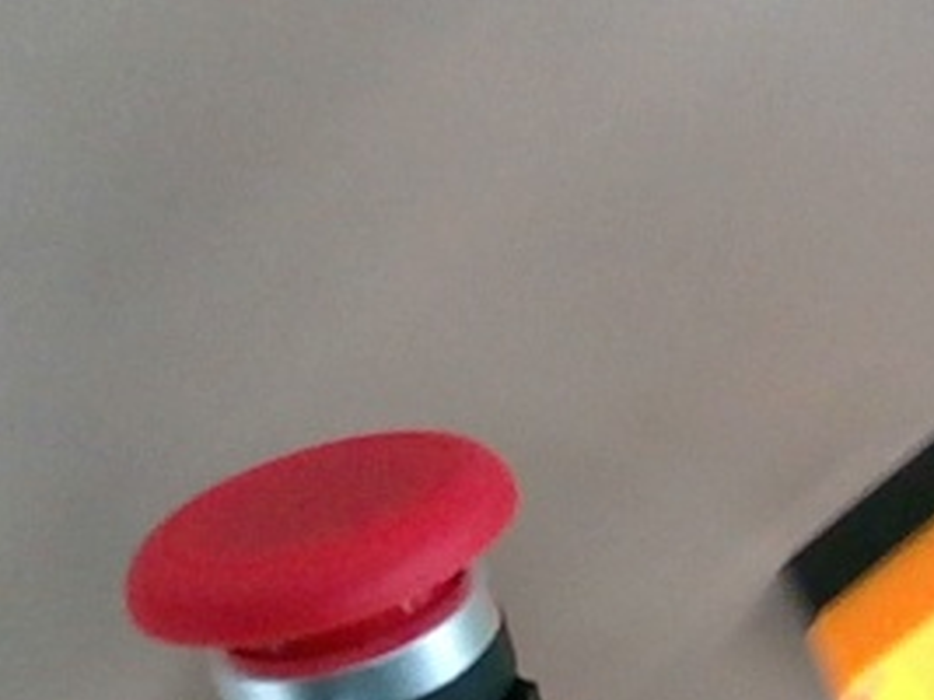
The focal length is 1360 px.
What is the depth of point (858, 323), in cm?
39.0
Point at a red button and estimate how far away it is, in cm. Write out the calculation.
Location: (334, 551)
Edges: (137, 621), (515, 494)
Apparent size = √((515 - 137)² + (621 - 494)²) = 399 px
Actual size ≈ 4.0 cm
Depth = focal length × actual size / apparent size = 1360 × 4.0 / 399 = 13.6 cm
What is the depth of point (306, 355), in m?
0.370
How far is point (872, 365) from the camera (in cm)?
39.8
